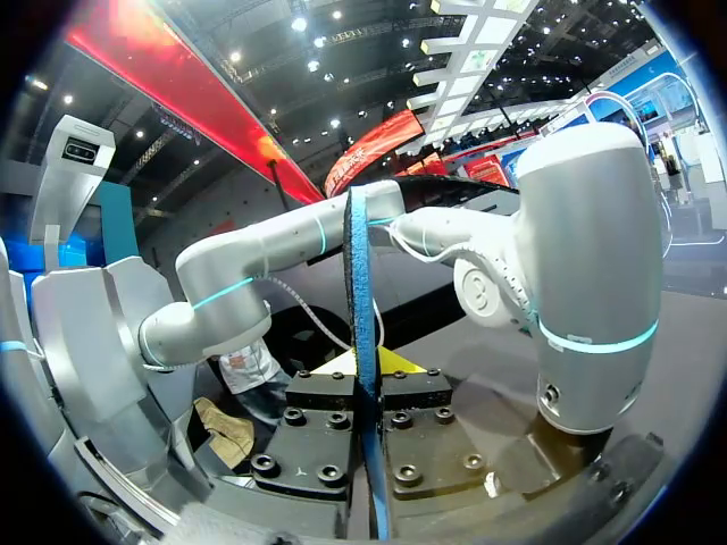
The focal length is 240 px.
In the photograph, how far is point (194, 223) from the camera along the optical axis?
5.98m

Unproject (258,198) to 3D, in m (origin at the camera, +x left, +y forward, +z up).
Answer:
(3.212, 6.336, 1.855)

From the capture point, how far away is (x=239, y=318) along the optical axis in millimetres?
334

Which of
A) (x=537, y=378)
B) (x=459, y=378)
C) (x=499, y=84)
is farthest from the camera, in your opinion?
(x=499, y=84)

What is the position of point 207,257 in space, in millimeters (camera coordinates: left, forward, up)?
(256, 321, 7)

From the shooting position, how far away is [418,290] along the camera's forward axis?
8.777 ft

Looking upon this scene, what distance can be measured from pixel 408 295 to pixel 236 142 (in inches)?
214.29

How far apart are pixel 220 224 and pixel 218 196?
88.8cm

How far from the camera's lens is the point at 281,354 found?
2.67m

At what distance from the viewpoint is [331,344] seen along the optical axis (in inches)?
107.77

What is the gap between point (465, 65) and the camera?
4.75 metres

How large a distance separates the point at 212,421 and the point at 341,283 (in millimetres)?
1946

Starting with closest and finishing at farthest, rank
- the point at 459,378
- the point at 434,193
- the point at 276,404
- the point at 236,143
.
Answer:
1. the point at 459,378
2. the point at 276,404
3. the point at 434,193
4. the point at 236,143

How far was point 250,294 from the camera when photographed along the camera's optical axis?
356 millimetres

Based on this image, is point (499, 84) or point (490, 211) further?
point (499, 84)

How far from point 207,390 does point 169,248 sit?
6431mm

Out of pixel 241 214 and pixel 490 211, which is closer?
pixel 490 211

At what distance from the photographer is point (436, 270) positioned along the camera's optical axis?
2.66 metres

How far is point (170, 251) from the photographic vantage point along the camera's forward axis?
226.80 inches

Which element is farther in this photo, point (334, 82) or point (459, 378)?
point (334, 82)

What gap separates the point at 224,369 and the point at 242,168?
6839 mm

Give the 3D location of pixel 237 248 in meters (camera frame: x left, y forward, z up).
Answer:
(0.217, 0.358, 0.023)

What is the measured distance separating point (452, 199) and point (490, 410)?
253.3 cm
